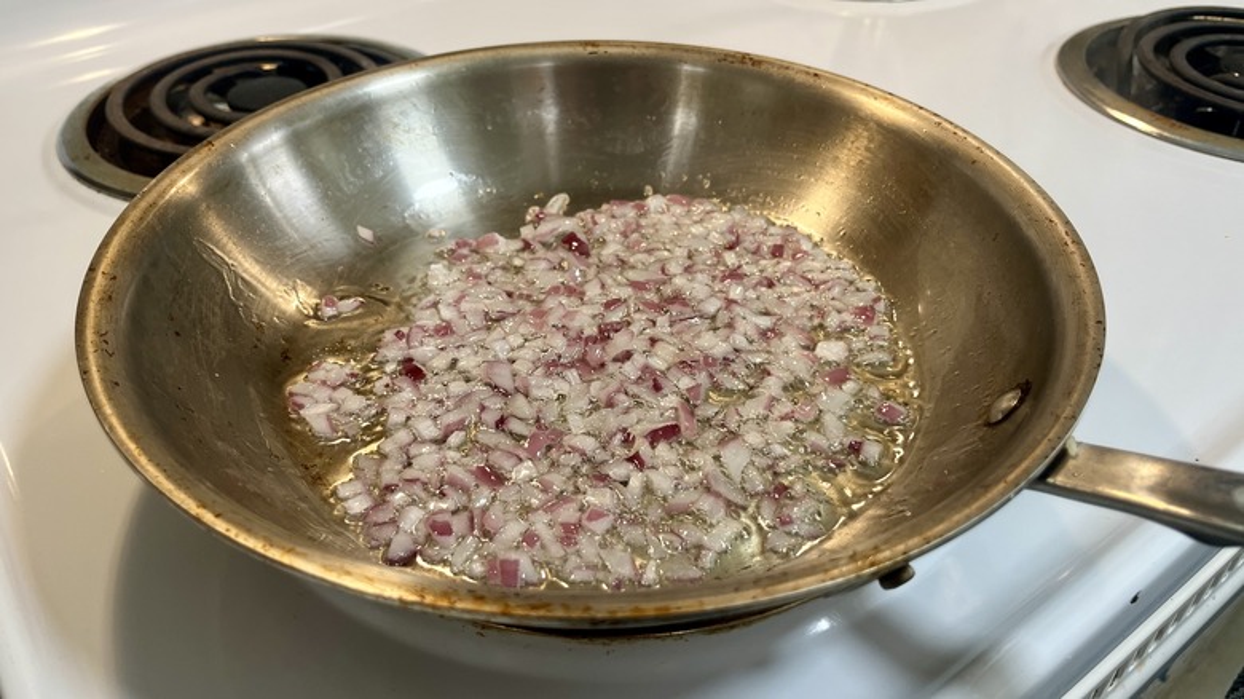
<question>Give an estimate of the overall length of the diced red onion. I need it in centimeters. Just the number.</question>
<answer>16.6</answer>
<question>i need the depth for the diced red onion
I need it in centimeters. Just the number.</question>
<answer>35.3</answer>
<question>Find the depth of the burner drip bowl near (200, 101). I need it in centimeters. Just the number.</question>
<answer>44.6</answer>
